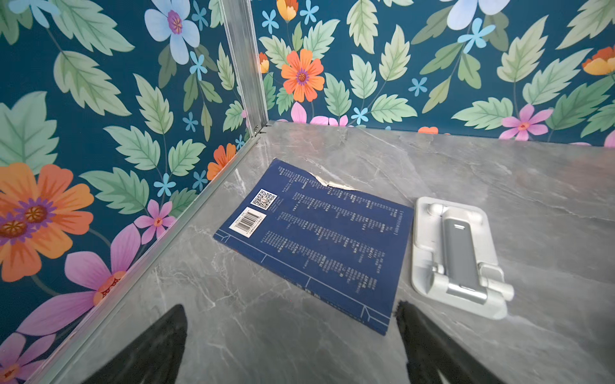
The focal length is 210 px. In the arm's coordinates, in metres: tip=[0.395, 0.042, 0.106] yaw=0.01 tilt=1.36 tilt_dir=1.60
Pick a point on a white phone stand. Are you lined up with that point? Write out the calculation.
White phone stand: pixel (455, 253)
Where the gripper would land if lowered vertically: (303, 380)
Offset right in the image: about 0.133 m
Offset up in the image: about 0.070 m
Image right, in the arm's axes = (cos(yaw), sin(yaw)) = (cos(0.01), sin(0.01)) = (1.000, 0.010)
Image up, in the arm's axes = (-sin(yaw), cos(yaw)) = (-0.010, 1.000)
Move = offset right * image right + offset up * image up = 0.133 * (1.000, 0.010) + 0.070 * (-0.010, 1.000) = (0.132, 0.071) m
Target = tip + move = (0.395, 0.042) + (0.132, 0.071) = (0.527, 0.113) m
Distance to move = sqrt(0.132^2 + 0.071^2) = 0.150 m
Lined up (within 0.02 m)? 0.150 >= 0.02, so no
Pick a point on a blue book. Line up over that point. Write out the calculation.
Blue book: pixel (316, 239)
Where the gripper would land if lowered vertically: (303, 380)
Offset right in the image: about 0.018 m
Offset up in the image: about 0.104 m
Image right, in the arm's axes = (cos(yaw), sin(yaw)) = (cos(0.01), sin(0.01)) = (1.000, 0.010)
Image up, in the arm's axes = (-sin(yaw), cos(yaw)) = (-0.010, 1.000)
Move = offset right * image right + offset up * image up = 0.018 * (1.000, 0.010) + 0.104 * (-0.010, 1.000) = (0.017, 0.104) m
Target = tip + move = (0.395, 0.042) + (0.017, 0.104) = (0.412, 0.146) m
Distance to move = sqrt(0.017^2 + 0.104^2) = 0.105 m
Lined up to begin with (within 0.02 m)? 0.105 >= 0.02, so no
